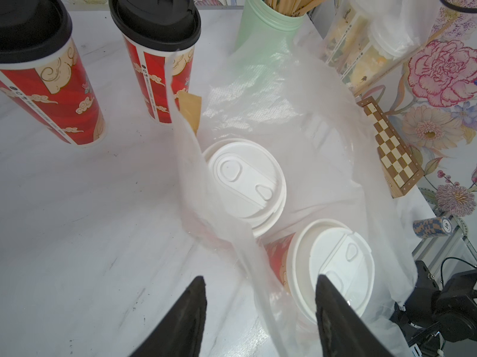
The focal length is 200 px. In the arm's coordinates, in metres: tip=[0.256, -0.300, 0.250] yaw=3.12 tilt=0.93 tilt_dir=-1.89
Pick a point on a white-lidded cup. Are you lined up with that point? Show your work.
White-lidded cup: at (327, 249)
Where the gripper would land if lowered straight down: (204, 272)
Gap right in the picture ≈ 0.090 m
Gap up in the picture ≈ 0.021 m
Picture right, in the arm's axes = (cos(yaw), sin(yaw)) = (cos(3.12), sin(3.12)) = (-1.000, 0.022)
Picture up, in the arm's axes = (-sin(yaw), cos(yaw)) = (-0.022, -1.000)
Move = gap right × picture right + gap up × picture up = 0.090 × (-1.000, 0.022) + 0.021 × (-0.022, -1.000) = (-0.090, -0.019) m
Target = tip + move = (0.256, -0.300) + (-0.090, -0.019) = (0.166, -0.319) m
Length of the move = √((-0.090)² + (-0.019)²) = 0.092 m
Lined up (within 0.02 m)? 0.092 ≥ 0.02, so no
